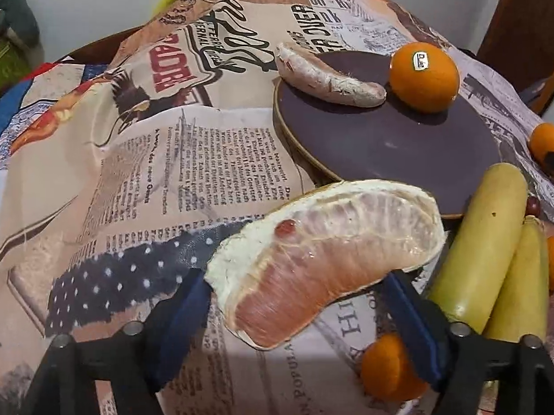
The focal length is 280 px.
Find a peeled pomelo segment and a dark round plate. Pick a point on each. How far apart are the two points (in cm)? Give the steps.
Peeled pomelo segment: at (336, 240), depth ≈ 11.6 cm
Dark round plate: at (443, 153), depth ≈ 19.6 cm
Gap across the image ≈ 11.3 cm
Depth gap = 19.6 − 11.6 = 8.0 cm
Straight-line distance = √(gap across the image² + depth gap²) = √(11.3² + 8.0²) = 13.8 cm
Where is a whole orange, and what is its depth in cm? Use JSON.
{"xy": [423, 74], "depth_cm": 18.9}
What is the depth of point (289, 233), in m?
0.12
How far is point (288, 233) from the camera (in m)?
0.12
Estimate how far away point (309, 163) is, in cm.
17.1
